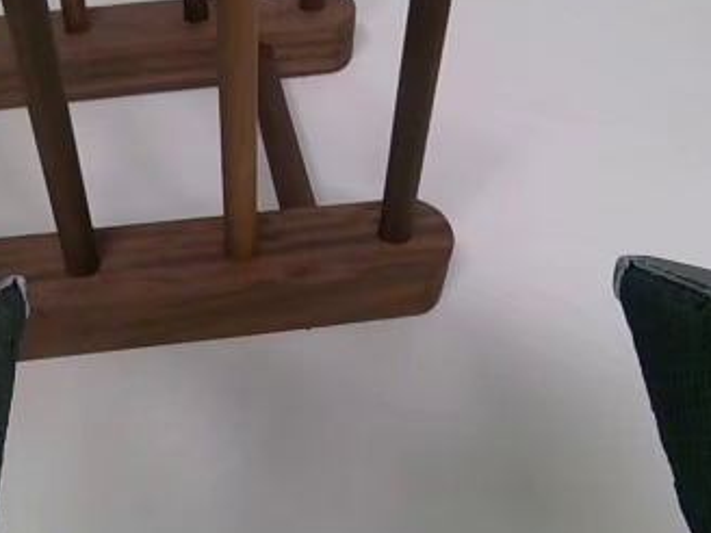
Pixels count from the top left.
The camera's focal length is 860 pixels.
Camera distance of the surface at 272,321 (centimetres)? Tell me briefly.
About 19.3 cm.

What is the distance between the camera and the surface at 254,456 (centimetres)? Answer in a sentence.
That's 17.4 cm.

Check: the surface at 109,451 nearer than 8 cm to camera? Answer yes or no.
No.

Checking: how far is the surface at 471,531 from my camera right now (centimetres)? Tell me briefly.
16.5 cm, roughly.

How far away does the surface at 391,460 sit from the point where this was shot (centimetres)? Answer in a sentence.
I'd say 17.6 cm.

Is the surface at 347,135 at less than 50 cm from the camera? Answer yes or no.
Yes.

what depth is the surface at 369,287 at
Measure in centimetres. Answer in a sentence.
That's 19.2 cm.

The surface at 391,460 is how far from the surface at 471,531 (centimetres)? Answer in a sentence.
That's roughly 2.1 cm.

